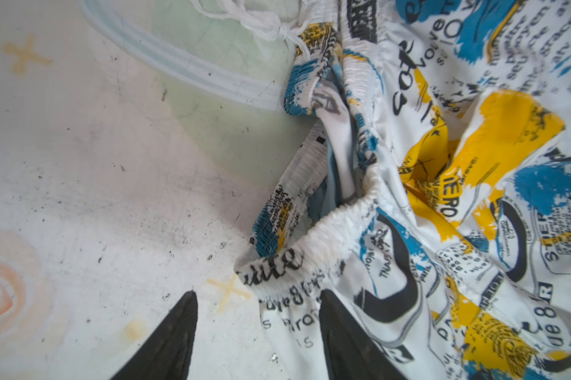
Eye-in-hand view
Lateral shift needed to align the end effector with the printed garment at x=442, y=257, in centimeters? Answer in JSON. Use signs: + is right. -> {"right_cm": 12.6}
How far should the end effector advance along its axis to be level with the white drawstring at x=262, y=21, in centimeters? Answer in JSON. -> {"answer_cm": 13.1}
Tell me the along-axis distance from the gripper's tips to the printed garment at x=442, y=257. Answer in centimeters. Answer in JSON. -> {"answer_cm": 4.6}
